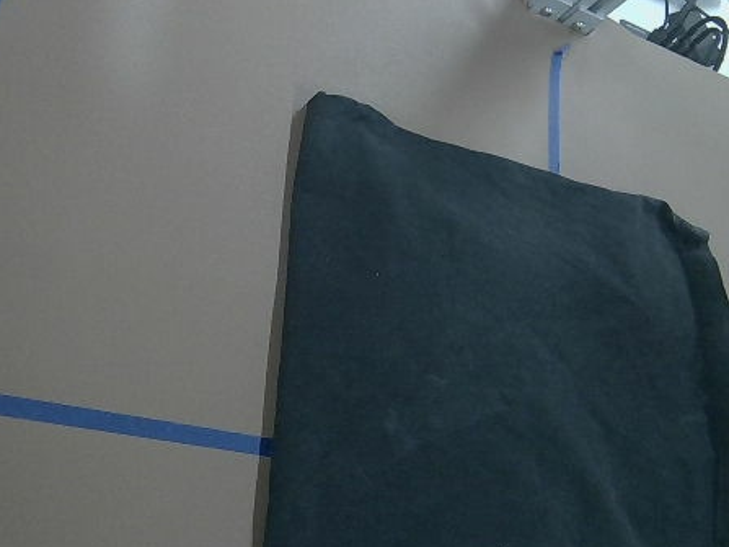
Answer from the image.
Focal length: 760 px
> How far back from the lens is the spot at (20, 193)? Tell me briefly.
Maybe 39.4 cm.
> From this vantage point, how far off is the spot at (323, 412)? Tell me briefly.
Close to 43.0 cm.
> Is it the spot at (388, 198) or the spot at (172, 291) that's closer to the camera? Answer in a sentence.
The nearer one is the spot at (172, 291).
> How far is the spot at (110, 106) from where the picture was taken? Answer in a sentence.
It's about 43.1 cm away.
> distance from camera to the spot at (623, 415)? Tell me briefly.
53.5 cm from the camera.
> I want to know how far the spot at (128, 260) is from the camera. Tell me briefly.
41.0 cm.
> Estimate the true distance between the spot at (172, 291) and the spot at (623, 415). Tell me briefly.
Roughly 32.2 cm in a straight line.
